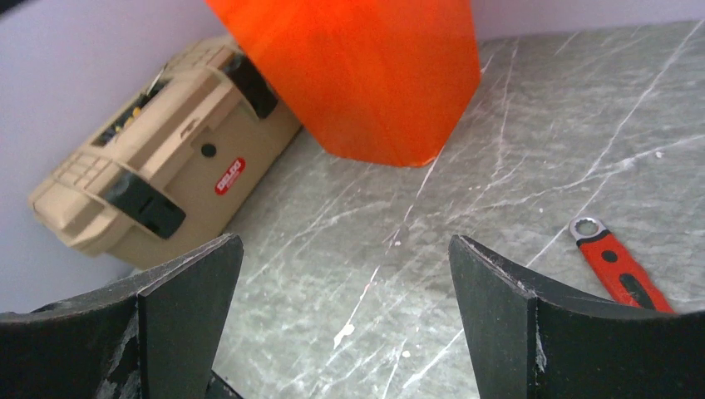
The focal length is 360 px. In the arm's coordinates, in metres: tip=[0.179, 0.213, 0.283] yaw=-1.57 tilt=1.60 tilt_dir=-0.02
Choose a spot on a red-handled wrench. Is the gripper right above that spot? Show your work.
Red-handled wrench: pixel (623, 276)
Where the gripper would land: (482, 398)
Gap right in the image ≈ 0.149 m
Gap up in the image ≈ 0.082 m
Image right, in the arm's axes = (cos(yaw), sin(yaw)) = (cos(-1.57), sin(-1.57)) = (0.001, -1.000)
Image up, in the arm's axes = (-sin(yaw), cos(yaw)) = (1.000, 0.001)
Move = gap right × image right + gap up × image up = 0.149 × (0.001, -1.000) + 0.082 × (1.000, 0.001) = (0.082, -0.149) m
New position = tip + move = (0.179, 0.213) + (0.082, -0.149) = (0.261, 0.064) m
Length of the move = √(0.082² + (-0.149)²) = 0.170 m
Lined up (within 0.02 m)? 0.170 ≥ 0.02, so no
